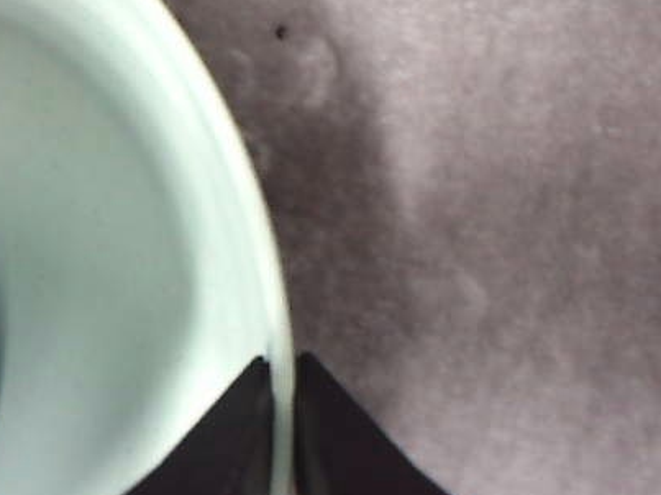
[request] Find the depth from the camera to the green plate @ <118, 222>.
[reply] 139 mm
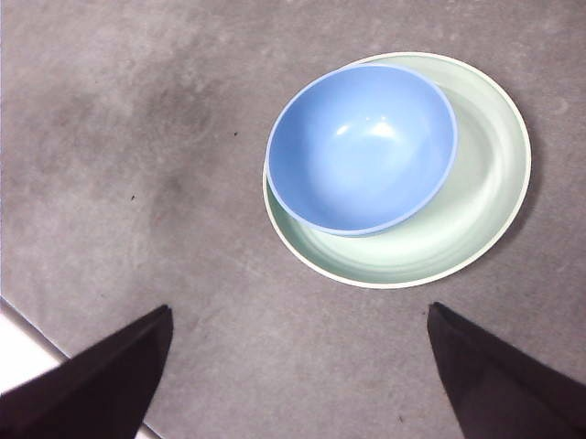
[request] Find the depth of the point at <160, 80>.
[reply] 459 mm
